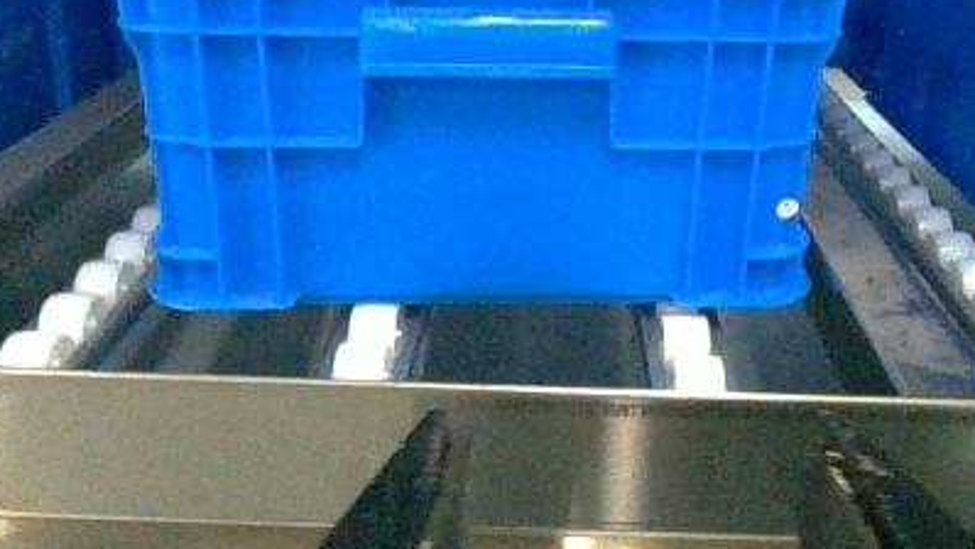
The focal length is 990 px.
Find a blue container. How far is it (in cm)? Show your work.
Position in the image: (500, 91)
Endpoints: (146, 93), (817, 90)
Span in the image = √((817 - 146)² + (93 - 90)²) = 671 px
True span ≈ 29.0 cm
Distance = focal length × true span / span in the image = 990 × 29.0 / 671 = 42.8 cm
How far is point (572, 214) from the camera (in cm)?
45.3
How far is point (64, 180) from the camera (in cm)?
59.0
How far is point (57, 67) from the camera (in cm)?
68.3
